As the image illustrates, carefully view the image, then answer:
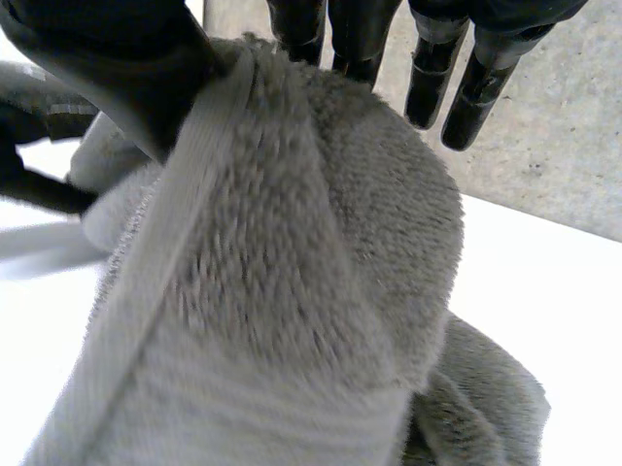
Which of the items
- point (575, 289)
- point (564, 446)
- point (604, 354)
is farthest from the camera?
point (575, 289)

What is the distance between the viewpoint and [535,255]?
504 millimetres

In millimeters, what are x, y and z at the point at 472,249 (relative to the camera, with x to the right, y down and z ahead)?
(219, 25, 506)

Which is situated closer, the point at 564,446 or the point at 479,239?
the point at 564,446

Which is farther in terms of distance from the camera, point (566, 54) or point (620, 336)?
point (566, 54)

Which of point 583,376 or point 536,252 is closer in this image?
point 583,376

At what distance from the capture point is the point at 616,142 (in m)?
0.534

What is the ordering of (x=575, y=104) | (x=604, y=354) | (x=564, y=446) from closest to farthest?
(x=564, y=446)
(x=604, y=354)
(x=575, y=104)

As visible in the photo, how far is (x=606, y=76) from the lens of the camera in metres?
0.522

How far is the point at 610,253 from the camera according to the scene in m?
0.524

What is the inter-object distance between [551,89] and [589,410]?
1.474ft

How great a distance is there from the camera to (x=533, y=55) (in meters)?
0.563

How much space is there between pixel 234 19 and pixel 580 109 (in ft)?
2.354

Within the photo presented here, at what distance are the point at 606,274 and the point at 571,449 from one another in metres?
0.281

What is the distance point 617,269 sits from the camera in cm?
49.3

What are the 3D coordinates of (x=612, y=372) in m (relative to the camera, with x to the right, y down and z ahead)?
(0.288, 0.135, 0.358)

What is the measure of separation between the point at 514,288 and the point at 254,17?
757 mm

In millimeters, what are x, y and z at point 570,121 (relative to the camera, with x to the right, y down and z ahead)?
(388, -159, 558)

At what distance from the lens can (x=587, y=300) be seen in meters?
0.437

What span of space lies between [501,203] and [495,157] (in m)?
0.077

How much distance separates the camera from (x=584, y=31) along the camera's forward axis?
20.61 inches

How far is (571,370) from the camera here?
0.356 meters

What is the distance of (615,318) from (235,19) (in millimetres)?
891
